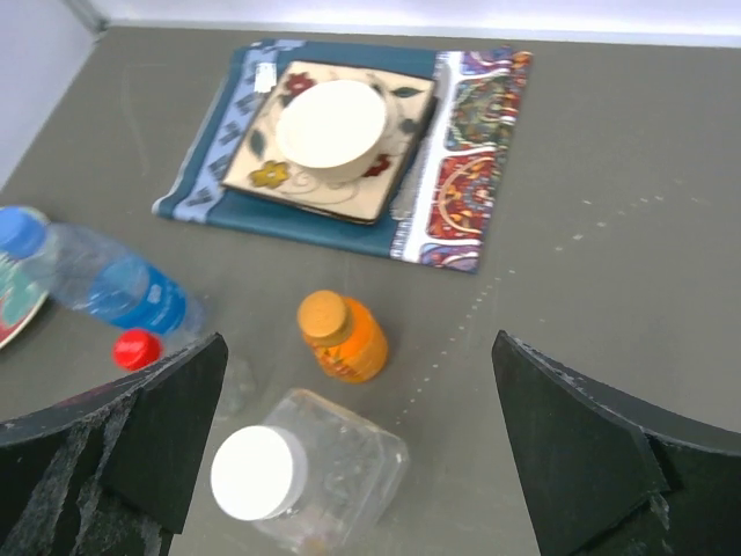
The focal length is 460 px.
Suppose a lens blur is added that grows stronger with distance from the camera. Which of the blue cap at <21, 232> or the white cap at <261, 466> would be less blurred?
a. the blue cap
b. the white cap
-> b.
From the camera's angle, does the white cap at <261, 466> head right if it's pushed away from the blue cap at <21, 232>?
a. no
b. yes
-> b.
Of the statements the orange juice bottle at <345, 338> is nearer or the white cap at <261, 466> is nearer, regarding closeness to the lens, which one holds?
a. the orange juice bottle is nearer
b. the white cap is nearer
-> b.
Is 'go left' good advice for getting the gripper to the blue cap at <21, 232>, judging by the camera view?
a. no
b. yes
-> b.
If a scanner read this picture from top to bottom, which of the orange juice bottle at <345, 338> or the blue cap at <21, 232> would get scanned last?
a. the blue cap
b. the orange juice bottle
-> b.
